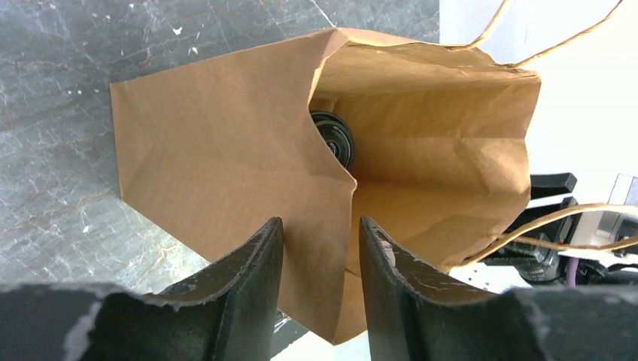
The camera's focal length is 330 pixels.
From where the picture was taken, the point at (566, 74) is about 63 cm away.
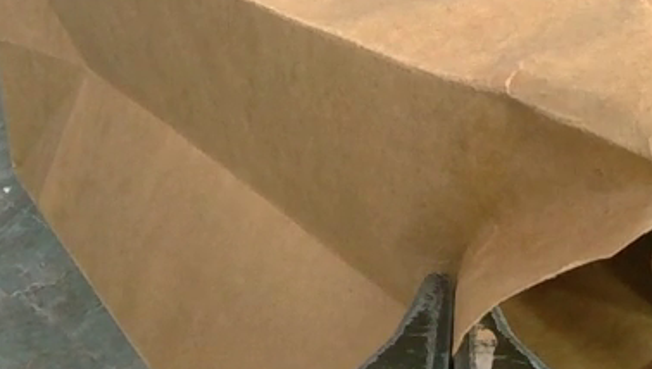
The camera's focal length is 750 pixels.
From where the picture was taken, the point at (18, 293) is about 34 cm away.
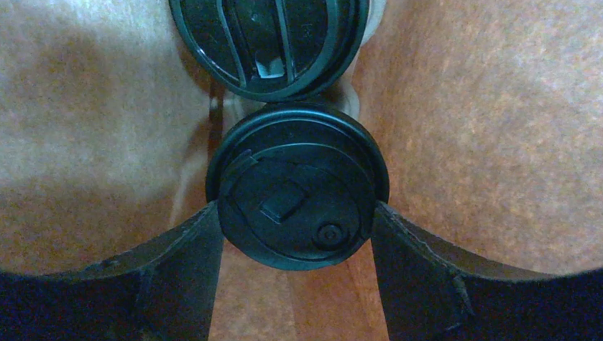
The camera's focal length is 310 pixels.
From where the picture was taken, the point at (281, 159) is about 13 cm away.
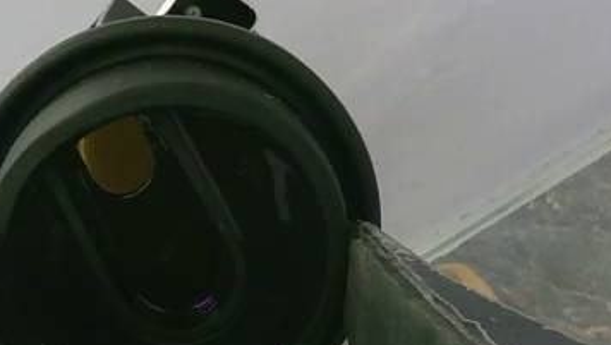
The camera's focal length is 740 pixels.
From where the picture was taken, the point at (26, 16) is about 67 cm away.
